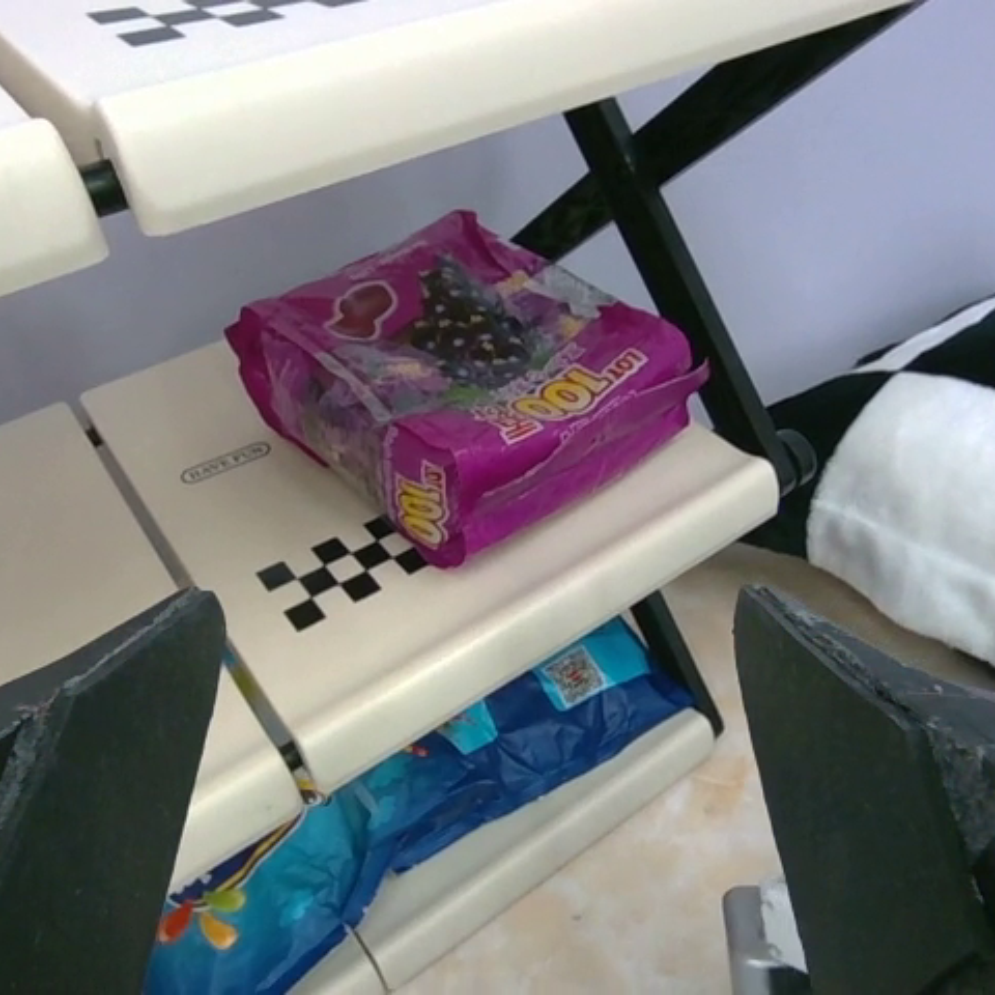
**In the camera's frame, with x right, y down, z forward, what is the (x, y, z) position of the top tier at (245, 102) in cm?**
(-4.3, -7.4, 16.6)

